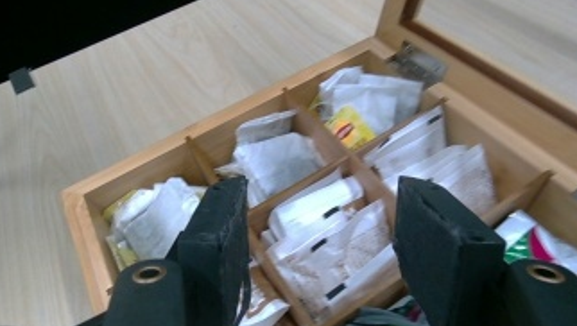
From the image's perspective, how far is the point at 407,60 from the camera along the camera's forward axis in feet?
0.851

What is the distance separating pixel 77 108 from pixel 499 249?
41.7 centimetres

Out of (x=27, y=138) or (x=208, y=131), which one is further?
(x=27, y=138)

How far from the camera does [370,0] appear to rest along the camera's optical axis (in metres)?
0.452

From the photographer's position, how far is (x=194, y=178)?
0.253 m

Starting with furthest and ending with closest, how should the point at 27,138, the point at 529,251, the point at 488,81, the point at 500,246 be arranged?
the point at 27,138 → the point at 488,81 → the point at 529,251 → the point at 500,246

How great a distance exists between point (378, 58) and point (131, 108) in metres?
0.245

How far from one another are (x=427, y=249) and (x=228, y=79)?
0.340 meters

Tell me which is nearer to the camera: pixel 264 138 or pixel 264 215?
pixel 264 215

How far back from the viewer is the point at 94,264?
0.627ft

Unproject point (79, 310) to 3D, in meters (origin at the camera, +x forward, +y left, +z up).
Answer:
(0.254, 0.140, -0.099)

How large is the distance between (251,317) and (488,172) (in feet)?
0.497

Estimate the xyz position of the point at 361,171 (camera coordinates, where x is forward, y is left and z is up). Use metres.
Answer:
(0.211, -0.039, -0.004)

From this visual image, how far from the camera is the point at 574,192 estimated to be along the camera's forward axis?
0.603ft

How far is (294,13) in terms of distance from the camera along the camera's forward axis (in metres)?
0.454

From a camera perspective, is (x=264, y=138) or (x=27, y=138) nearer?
(x=264, y=138)

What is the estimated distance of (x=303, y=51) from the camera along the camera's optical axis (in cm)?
40.6

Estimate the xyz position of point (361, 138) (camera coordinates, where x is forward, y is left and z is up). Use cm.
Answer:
(24.1, -4.5, 1.5)

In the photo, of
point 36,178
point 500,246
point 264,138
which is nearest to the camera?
point 500,246

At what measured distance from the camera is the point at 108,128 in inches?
14.51

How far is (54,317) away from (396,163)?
24.4cm

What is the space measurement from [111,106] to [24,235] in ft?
0.482

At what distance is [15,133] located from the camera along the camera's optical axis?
381mm
